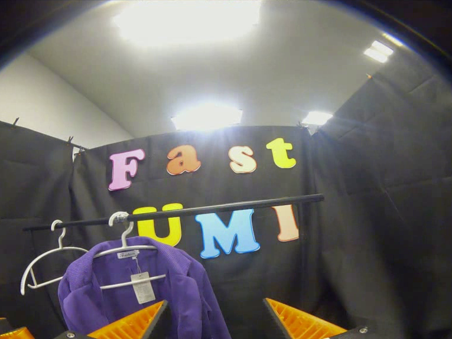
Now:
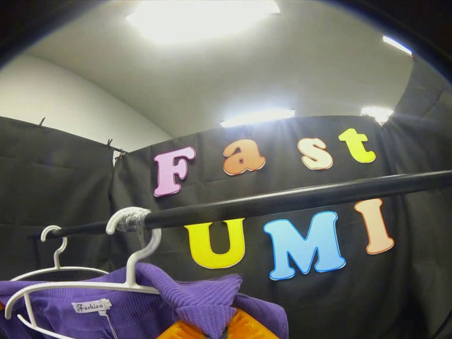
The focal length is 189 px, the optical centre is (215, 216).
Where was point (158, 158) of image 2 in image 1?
[113, 157]
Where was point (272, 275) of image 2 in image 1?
[202, 254]
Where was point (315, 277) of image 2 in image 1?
[236, 257]
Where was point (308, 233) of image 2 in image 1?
[229, 223]
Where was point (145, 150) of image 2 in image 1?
[102, 149]
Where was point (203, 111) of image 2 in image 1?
[158, 110]
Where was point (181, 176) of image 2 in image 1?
[132, 174]
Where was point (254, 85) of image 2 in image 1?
[209, 87]
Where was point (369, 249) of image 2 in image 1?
[280, 237]
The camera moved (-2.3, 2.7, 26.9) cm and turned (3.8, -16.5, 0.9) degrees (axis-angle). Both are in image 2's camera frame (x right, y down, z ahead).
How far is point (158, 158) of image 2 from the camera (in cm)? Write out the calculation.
In image 1: (113, 157)
Lens distortion: too large to triangulate
Depth by eye ~ 119.0 cm
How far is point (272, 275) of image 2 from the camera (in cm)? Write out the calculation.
In image 1: (202, 254)
Lens distortion: too large to triangulate
Depth by eye ~ 81.1 cm
